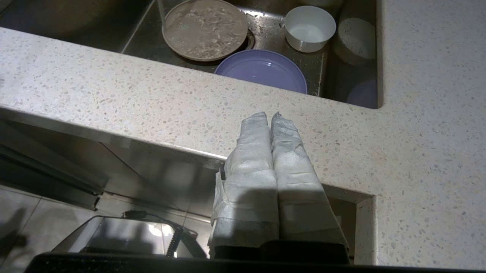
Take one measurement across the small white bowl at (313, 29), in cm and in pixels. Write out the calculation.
Actual size ~ 11.8 cm
Edge pixels: (284, 29), (335, 29)
Size in pixels = 335 - 284 = 51 px
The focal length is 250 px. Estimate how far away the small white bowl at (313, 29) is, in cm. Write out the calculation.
Distance from the camera = focal length * actual size / size in pixels = 250 * 11.8 / 51 = 57.8 cm
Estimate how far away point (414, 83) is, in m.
0.289
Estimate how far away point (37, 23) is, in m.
0.390
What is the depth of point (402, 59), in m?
0.304
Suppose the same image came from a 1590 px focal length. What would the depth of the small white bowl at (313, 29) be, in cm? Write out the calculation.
Distance from the camera = focal length * actual size / size in pixels = 1590 * 11.8 / 51 = 367.9 cm
